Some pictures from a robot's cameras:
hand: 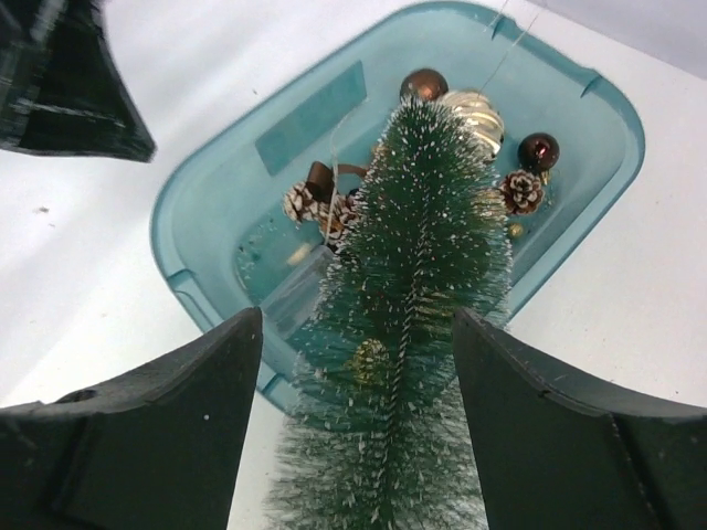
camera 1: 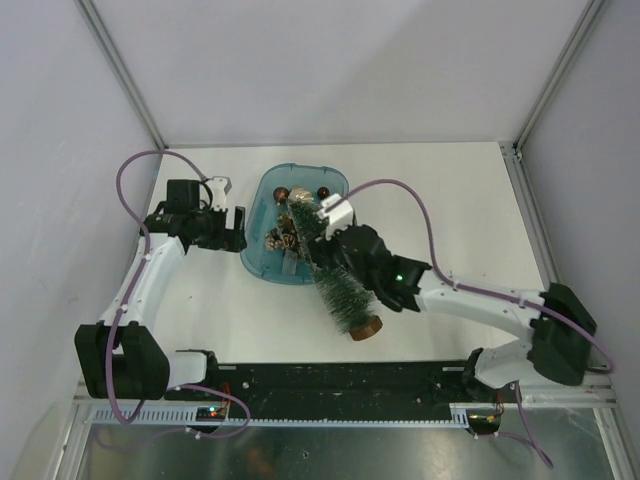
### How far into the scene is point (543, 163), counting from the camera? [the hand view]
About 39.7 centimeters

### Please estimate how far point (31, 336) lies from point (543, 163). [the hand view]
About 47.7 centimeters

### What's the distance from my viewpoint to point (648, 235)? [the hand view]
About 39.4 centimeters

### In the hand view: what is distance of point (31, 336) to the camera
About 36.4 centimeters

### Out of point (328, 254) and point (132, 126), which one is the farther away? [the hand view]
Point (328, 254)

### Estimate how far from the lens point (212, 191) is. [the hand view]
About 35.1 centimeters

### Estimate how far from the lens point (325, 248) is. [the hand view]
About 36.0 centimeters

